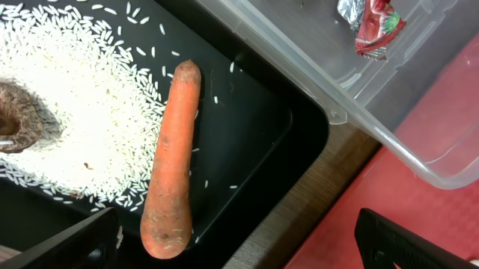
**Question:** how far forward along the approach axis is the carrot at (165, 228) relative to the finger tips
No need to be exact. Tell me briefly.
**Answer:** About 2 inches.

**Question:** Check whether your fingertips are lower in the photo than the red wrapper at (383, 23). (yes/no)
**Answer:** Yes.

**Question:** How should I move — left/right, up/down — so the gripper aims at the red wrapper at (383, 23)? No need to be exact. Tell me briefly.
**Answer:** Shift 4 inches to the right and 3 inches up.

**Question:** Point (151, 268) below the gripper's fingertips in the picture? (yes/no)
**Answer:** Yes.

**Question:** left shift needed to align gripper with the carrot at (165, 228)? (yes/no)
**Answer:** Yes

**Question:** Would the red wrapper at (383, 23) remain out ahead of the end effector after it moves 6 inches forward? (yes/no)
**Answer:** No

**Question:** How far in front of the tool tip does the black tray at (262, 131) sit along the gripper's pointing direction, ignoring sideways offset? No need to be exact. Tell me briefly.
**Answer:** I'd say 4 inches.

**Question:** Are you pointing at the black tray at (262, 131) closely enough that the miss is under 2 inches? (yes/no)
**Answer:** Yes

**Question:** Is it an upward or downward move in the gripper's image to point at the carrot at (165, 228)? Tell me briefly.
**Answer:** Down, in its own frame.

